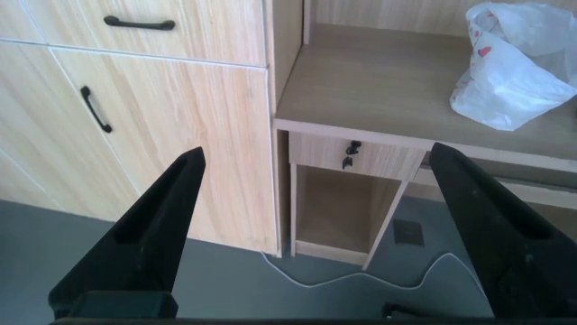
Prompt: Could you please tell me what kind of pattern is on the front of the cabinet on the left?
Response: It has a light wood grain pattern.

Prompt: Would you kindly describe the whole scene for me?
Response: The view looks down on wooden furniture, with a cabinet on the left and a desk-like surface on the right holding a plastic bag. Beneath the surface is a small drawer above an open compartment, and a cable runs along the floor. Two dark gripper fingers reach in from the bottom of the view.

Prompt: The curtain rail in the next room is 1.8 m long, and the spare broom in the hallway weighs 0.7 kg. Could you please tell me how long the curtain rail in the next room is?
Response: The curtain rail is 1.8 m long.

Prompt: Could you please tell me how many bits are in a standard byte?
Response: Eight bits

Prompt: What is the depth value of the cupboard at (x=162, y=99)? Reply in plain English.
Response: 0.62 metres from the camera.

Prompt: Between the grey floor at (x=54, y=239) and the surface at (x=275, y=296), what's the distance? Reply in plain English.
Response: Somewhere around 0.87 metres.

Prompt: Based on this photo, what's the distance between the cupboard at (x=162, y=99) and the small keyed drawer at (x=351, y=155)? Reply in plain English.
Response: approx 0.42 metres

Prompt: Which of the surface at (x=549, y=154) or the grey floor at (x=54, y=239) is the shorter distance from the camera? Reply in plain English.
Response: That's the surface at (x=549, y=154).

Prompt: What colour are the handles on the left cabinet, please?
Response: Black

